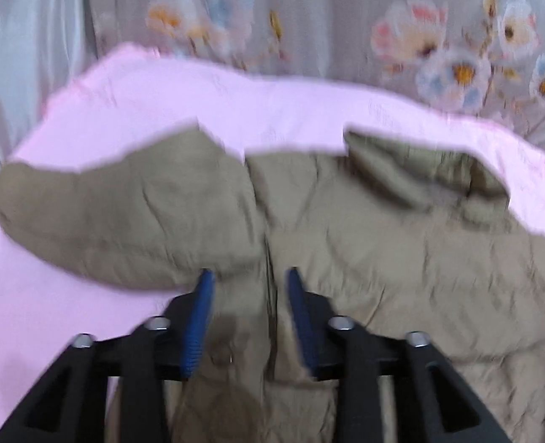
Question: Going by depth from the camera, is the jacket @ x=376, y=262 the nearer one relative to the collar @ x=430, y=173? Yes or no?
Answer: Yes.

Question: So how far away from us is point x=292, y=414 in this picture? In meters, please.
Answer: 0.121m.

Question: Which of these two is further from the camera: point x=246, y=337, point x=217, y=38?
Answer: Point x=217, y=38.

Question: Please tell me the depth of point x=423, y=157 as seen from the camera. In meters, please.
Answer: 0.296m.

